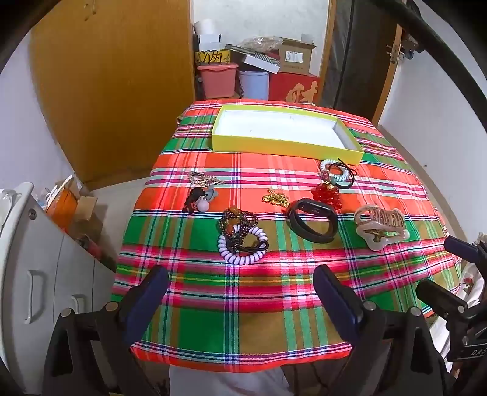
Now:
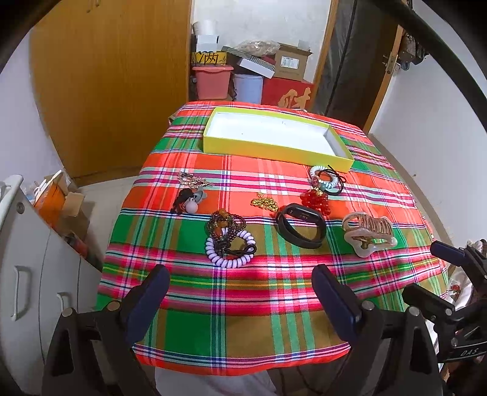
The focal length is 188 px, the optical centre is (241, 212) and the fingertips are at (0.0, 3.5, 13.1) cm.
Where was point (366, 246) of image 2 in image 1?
[379, 239]
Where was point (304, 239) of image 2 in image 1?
[316, 234]
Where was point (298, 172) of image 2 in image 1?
[308, 167]
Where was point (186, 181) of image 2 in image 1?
[196, 180]
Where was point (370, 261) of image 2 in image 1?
[383, 254]
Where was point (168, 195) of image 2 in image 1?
[180, 194]
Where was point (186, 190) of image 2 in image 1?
[197, 189]
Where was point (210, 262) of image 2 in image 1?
[223, 259]
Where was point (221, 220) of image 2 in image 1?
[233, 218]
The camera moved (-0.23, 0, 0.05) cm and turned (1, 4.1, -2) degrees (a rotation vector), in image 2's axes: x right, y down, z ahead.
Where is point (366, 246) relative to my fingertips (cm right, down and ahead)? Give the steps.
In image 1: (379, 239)
Lens distortion: too large to triangulate
Depth: about 21.4 cm
Right of the camera: about 17.2 cm
Down from the camera: about 4.7 cm
From the fingertips = (right, down, depth) - fingertips = (17.2, 4.7, 21.4) - (0.0, 3.5, 13.1) = (17.2, 1.2, 8.3) cm
Between the fingers? no
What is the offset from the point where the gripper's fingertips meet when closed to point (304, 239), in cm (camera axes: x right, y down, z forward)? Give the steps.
In image 1: (316, 234)
Lens distortion: small
Corrected for the turn = (316, 234) rotated by (-1, -4.1, 2) degrees = (300, 239)
Parallax in x = 300 - 304 = -4 px, too small to triangulate
Depth: about 21.1 cm
Right of the camera: about 7.4 cm
Down from the camera: about 3.2 cm
From the fingertips = (right, down, depth) - fingertips = (7.4, 3.2, 21.1) - (0.0, 3.5, 13.1) = (7.4, -0.3, 8.0) cm
Between the fingers? no
